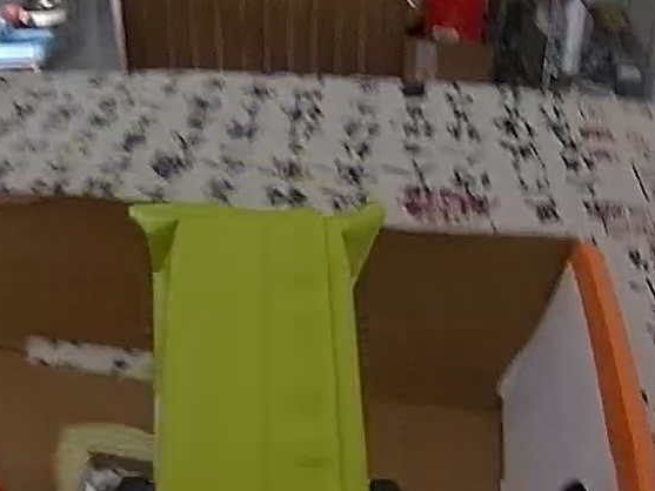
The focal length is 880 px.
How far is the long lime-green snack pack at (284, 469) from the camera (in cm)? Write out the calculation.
True size ≈ 3.2 cm
Edge pixels: (154, 472), (368, 468)
Size in the image = √((368 − 154)² + (472 − 468)²) = 214 px
Depth = focal length × true size ÷ size in the image = 880 × 3.2 ÷ 214 = 13.2 cm
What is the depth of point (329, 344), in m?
0.144
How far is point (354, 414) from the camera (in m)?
0.136
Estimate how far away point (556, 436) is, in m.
0.231
